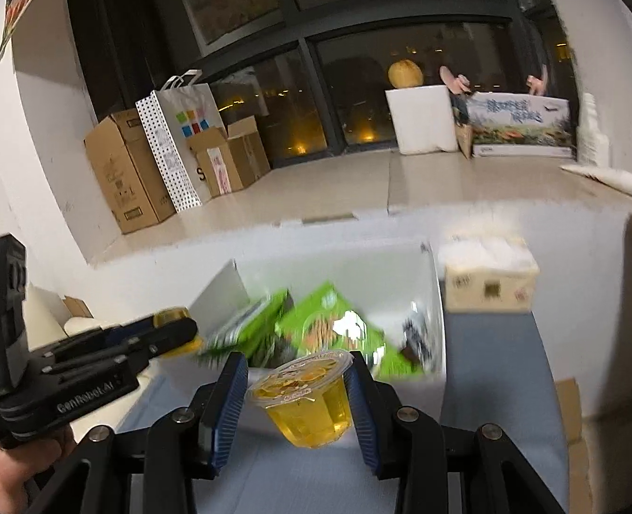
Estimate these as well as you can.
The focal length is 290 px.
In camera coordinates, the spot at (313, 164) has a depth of 88.7 centimeters.
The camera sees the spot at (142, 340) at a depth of 14.5 centimeters.
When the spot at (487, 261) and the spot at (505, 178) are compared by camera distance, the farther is the spot at (505, 178).
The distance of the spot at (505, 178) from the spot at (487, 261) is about 23.7 centimeters.
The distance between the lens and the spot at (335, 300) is 30.5 centimeters.
